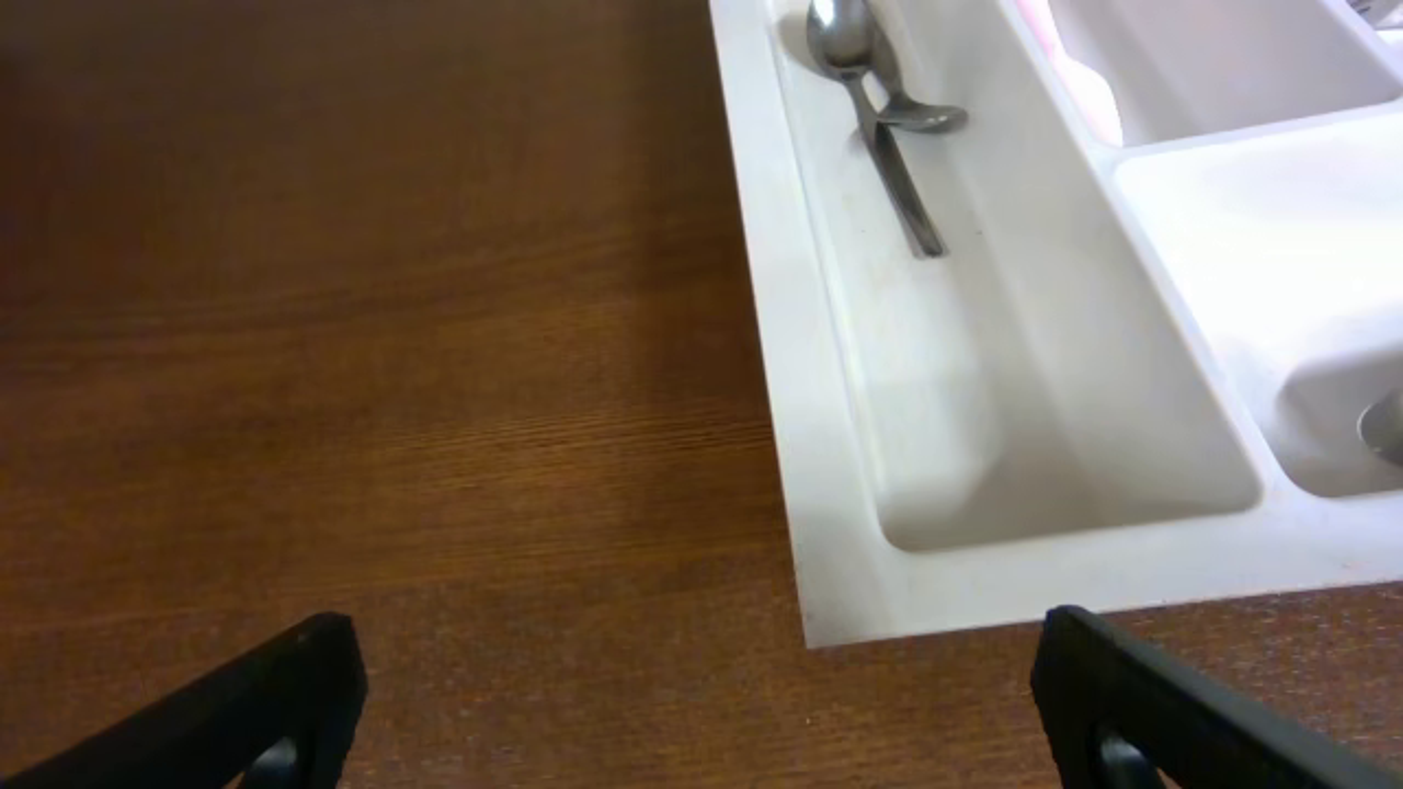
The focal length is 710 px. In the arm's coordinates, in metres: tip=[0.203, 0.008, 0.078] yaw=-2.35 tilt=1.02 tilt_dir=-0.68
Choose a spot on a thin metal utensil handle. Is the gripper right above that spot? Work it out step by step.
Thin metal utensil handle: at (880, 139)
Where the gripper would land: (757, 731)
Offset right in the picture ≈ 0.052 m
Offset up in the picture ≈ 0.199 m
Picture right, in the arm's axes = (cos(yaw), sin(yaw)) = (cos(-2.35), sin(-2.35)) = (-0.703, -0.711)
Picture up, in the arm's axes = (-sin(yaw), cos(yaw)) = (0.711, -0.703)
Move = offset right · picture right + offset up · picture up = 0.052 · (-0.703, -0.711) + 0.199 · (0.711, -0.703) = (0.105, -0.177) m
New position = tip + move = (0.203, 0.008) + (0.105, -0.177) = (0.308, -0.169) m
Distance to move = √(0.105² + (-0.177)²) = 0.206 m
Lined up (within 0.02 m)? 0.206 ≥ 0.02, so no
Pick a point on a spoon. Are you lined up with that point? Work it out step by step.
Spoon: at (845, 40)
Where the gripper would land: (757, 731)
Offset right in the picture ≈ 0.045 m
Offset up in the picture ≈ 0.248 m
Picture right, in the arm's axes = (cos(yaw), sin(yaw)) = (cos(-2.35), sin(-2.35)) = (-0.703, -0.711)
Picture up, in the arm's axes = (-sin(yaw), cos(yaw)) = (0.711, -0.703)
Move = offset right · picture right + offset up · picture up = 0.045 · (-0.703, -0.711) + 0.248 · (0.711, -0.703) = (0.145, -0.206) m
New position = tip + move = (0.203, 0.008) + (0.145, -0.206) = (0.348, -0.198) m
Distance to move = √(0.145² + (-0.206)²) = 0.252 m
Lined up (within 0.02 m)? 0.252 ≥ 0.02, so no
